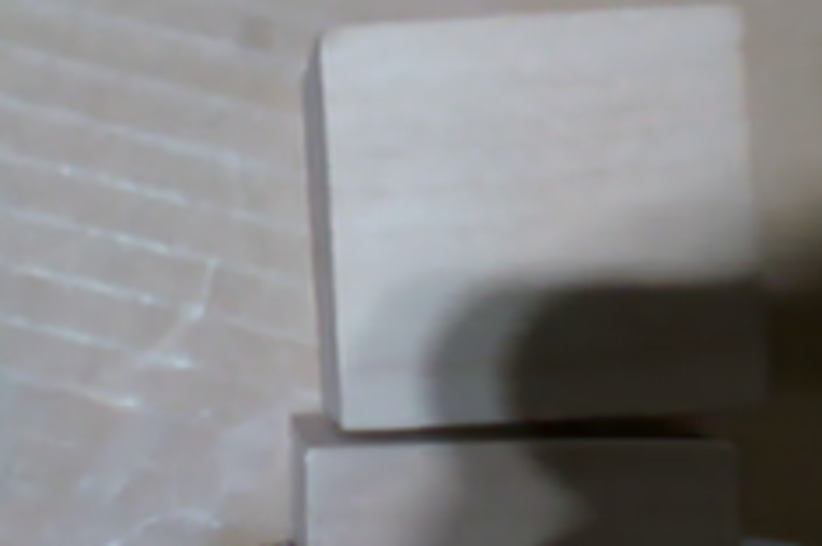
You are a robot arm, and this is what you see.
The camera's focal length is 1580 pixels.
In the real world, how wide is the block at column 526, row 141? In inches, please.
2.0 inches.
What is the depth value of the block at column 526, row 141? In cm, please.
18.9 centimetres.
